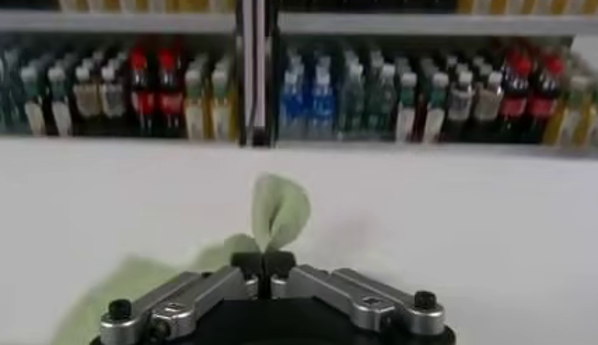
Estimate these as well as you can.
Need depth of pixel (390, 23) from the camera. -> 106.7 centimetres
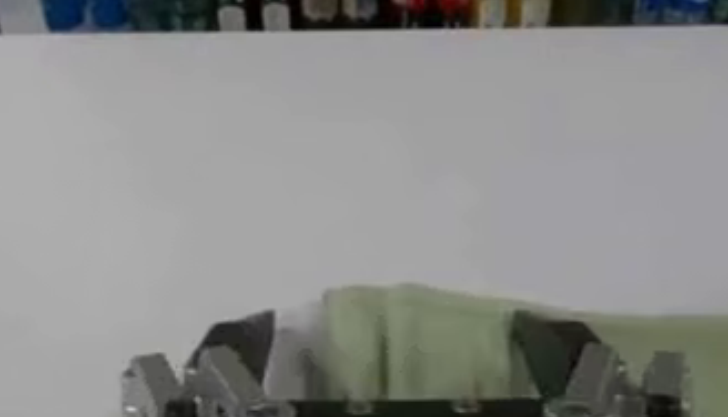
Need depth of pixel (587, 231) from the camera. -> 27.3 centimetres
